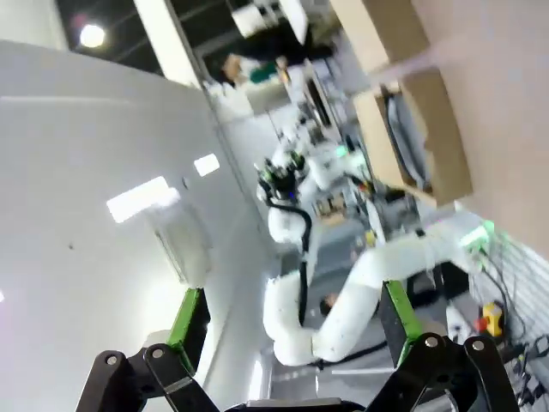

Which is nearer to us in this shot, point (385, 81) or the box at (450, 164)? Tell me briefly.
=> I'd say the box at (450, 164).
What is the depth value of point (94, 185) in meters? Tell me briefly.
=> 2.06 meters or so.
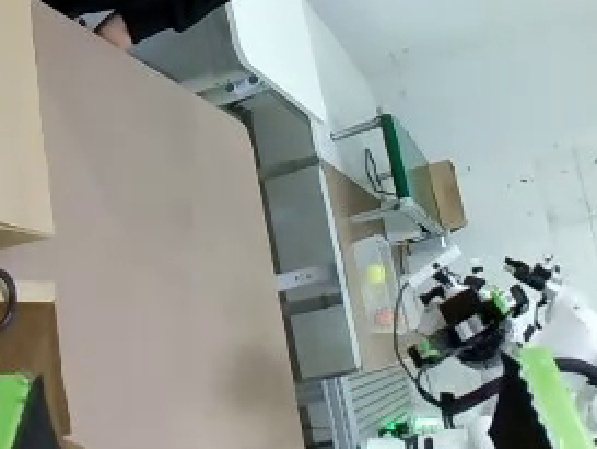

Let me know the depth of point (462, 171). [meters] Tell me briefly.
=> It's about 3.45 meters away.
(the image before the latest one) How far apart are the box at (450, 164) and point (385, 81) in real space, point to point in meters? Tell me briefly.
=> It comes to 0.36 meters.
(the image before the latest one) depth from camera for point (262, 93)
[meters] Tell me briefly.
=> It's about 5.74 meters away.
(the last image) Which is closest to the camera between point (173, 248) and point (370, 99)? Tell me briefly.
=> Point (173, 248) is closest.
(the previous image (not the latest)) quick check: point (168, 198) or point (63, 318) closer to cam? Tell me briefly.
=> Point (63, 318) is nearer.
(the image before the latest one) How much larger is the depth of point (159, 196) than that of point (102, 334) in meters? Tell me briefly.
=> Depth difference is 1.30 meters.
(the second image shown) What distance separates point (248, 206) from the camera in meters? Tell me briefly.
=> Estimated at 1.21 meters.
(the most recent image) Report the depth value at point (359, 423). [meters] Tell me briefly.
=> 2.07 meters from the camera.
